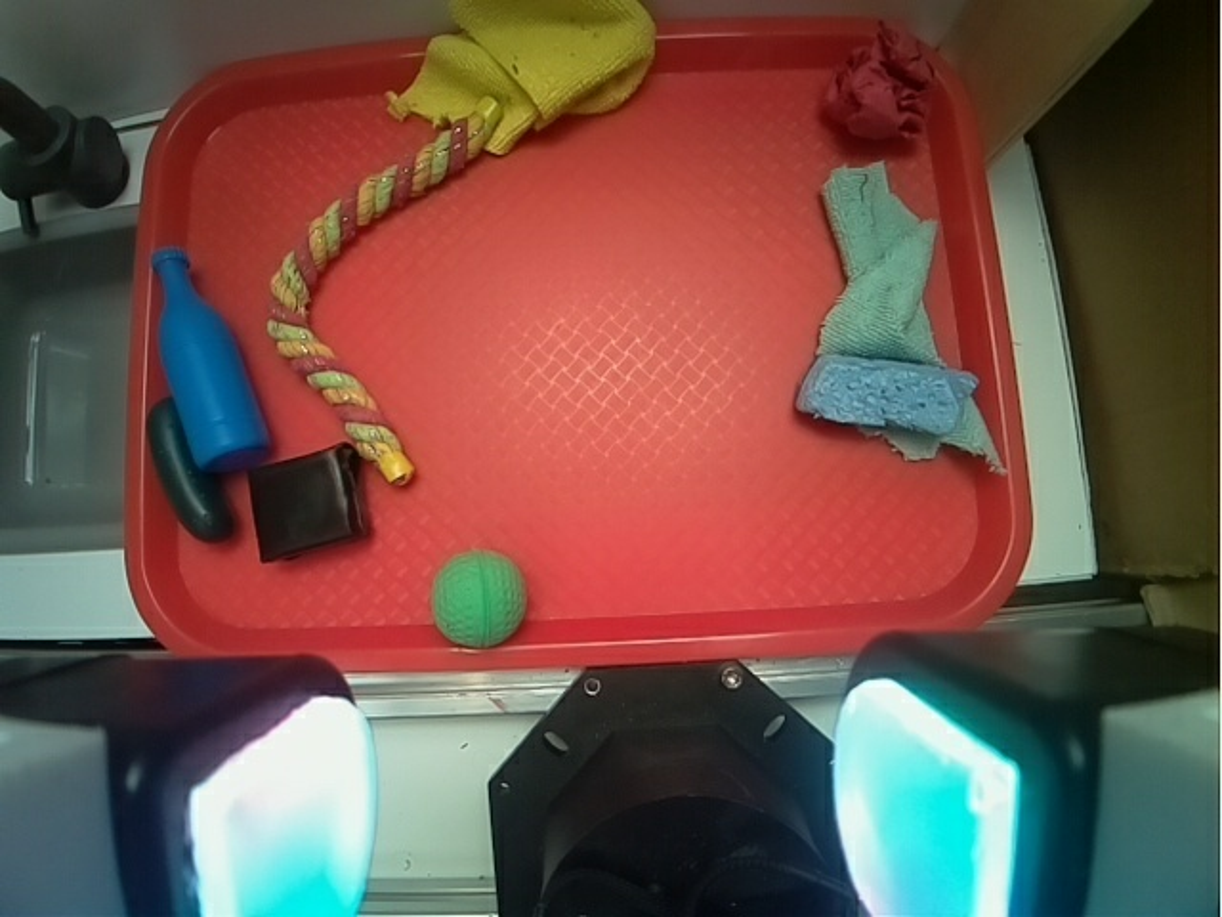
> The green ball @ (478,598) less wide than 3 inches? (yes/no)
yes
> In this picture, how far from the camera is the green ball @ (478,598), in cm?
27.3 centimetres
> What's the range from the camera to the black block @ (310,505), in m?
0.294 metres
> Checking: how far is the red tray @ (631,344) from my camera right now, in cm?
31.5 centimetres
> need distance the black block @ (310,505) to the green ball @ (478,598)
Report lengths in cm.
9.4 centimetres
